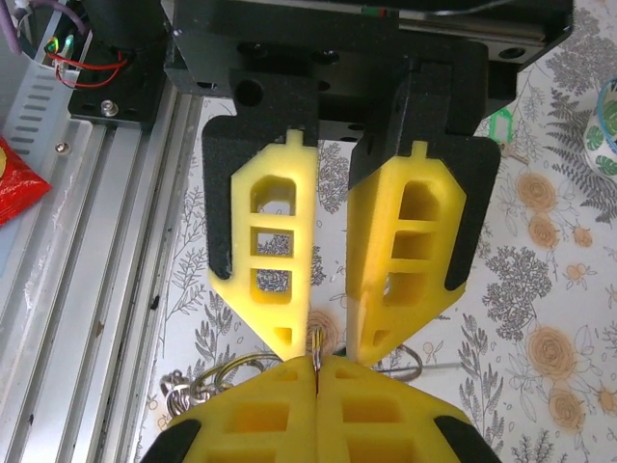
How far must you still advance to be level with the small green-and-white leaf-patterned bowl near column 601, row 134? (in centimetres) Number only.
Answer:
26.2
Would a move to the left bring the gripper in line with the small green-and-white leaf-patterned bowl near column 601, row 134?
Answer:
no
